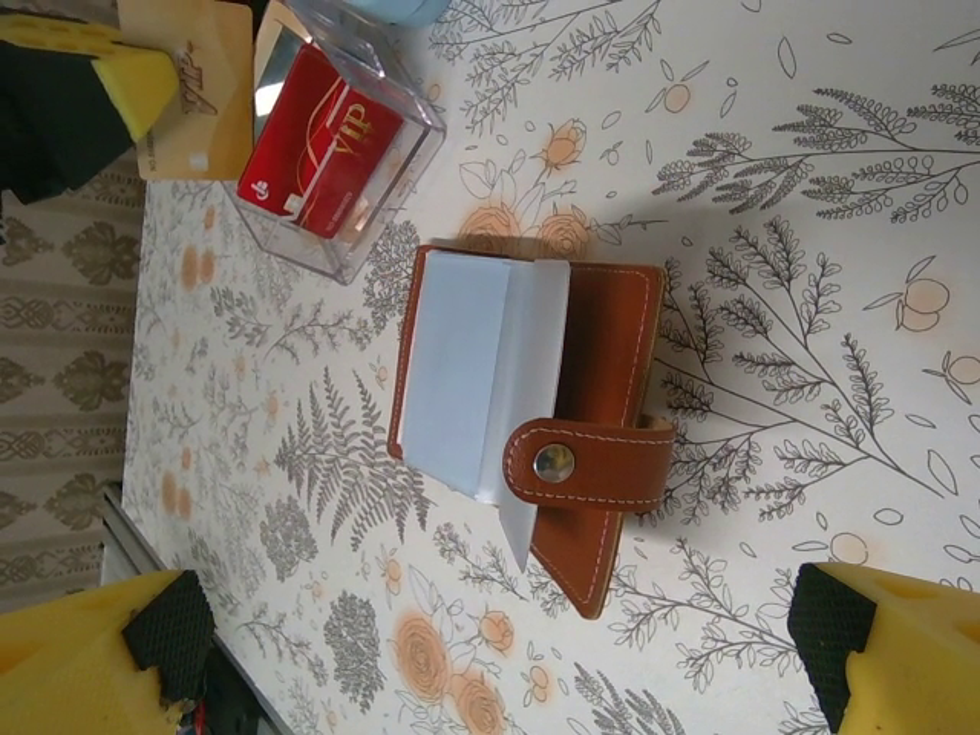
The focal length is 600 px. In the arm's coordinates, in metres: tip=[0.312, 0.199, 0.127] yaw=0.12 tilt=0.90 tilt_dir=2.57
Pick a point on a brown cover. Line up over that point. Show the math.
Brown cover: pixel (617, 478)
Where the gripper would land: (771, 507)
Error right in the image ≈ -0.016 m
Error up in the image ≈ 0.013 m
Image right, in the arm's axes = (cos(yaw), sin(yaw)) = (cos(0.12), sin(0.12)) = (0.993, 0.120)
Image up, in the arm's axes = (-sin(yaw), cos(yaw)) = (-0.120, 0.993)
Move = error right × image right + error up × image up = -0.016 × (0.993, 0.120) + 0.013 × (-0.120, 0.993) = (-0.017, 0.011) m
New position = tip + move = (0.312, 0.199) + (-0.017, 0.011) = (0.295, 0.210) m
Length of the move = √((-0.017)² + 0.011²) = 0.02025 m
Lined up already (within 0.02 m)? 0.02025 ≥ 0.02, so no
